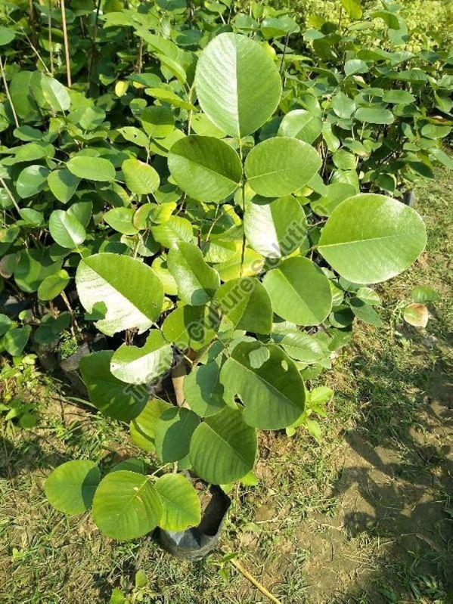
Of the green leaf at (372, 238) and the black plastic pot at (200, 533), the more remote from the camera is the black plastic pot.
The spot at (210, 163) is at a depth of 715 mm.
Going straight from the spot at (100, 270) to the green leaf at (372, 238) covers 294 mm.
